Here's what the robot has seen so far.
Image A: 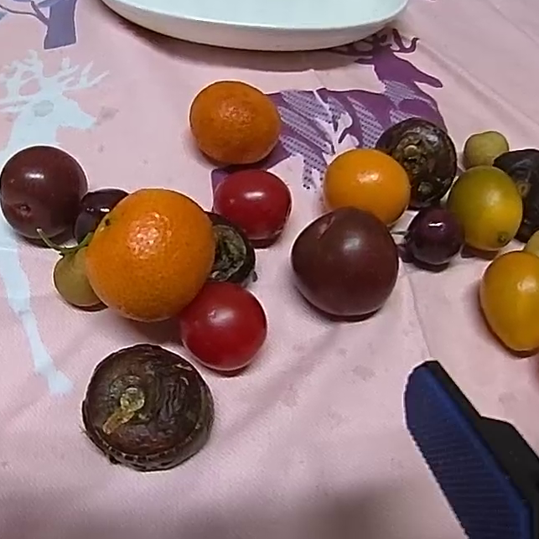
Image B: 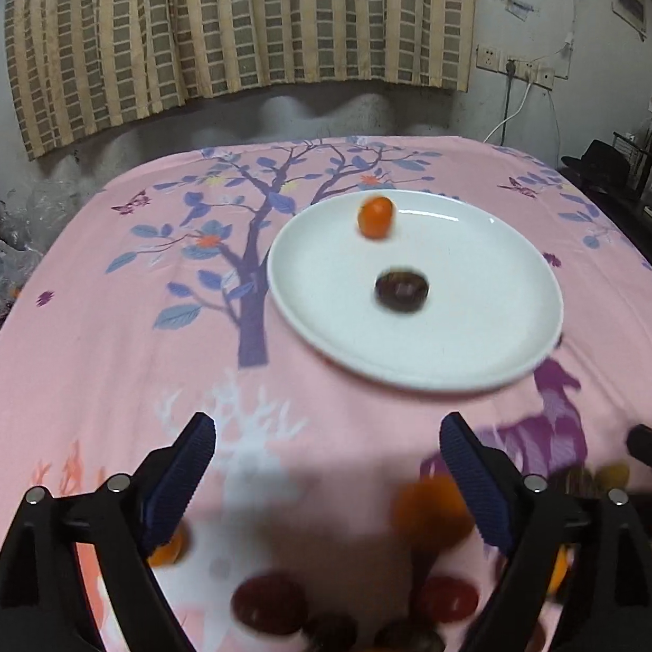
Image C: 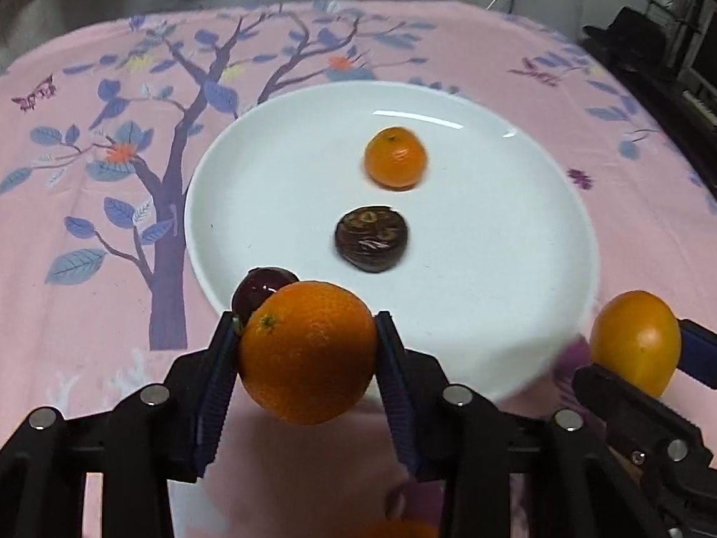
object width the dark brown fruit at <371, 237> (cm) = 4.0
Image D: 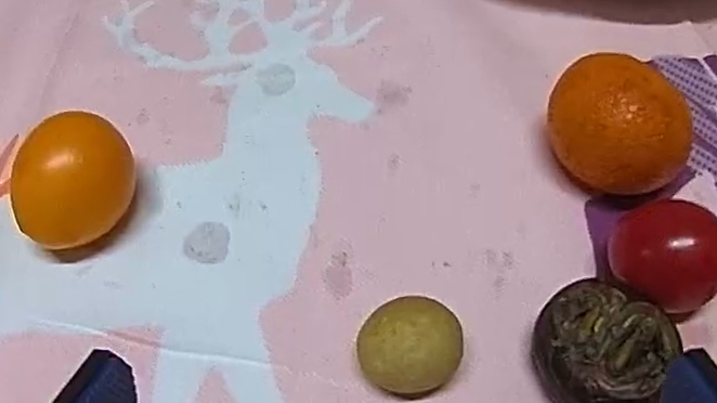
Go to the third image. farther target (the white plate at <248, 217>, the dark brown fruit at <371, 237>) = white plate
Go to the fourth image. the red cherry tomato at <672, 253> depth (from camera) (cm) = 15.3
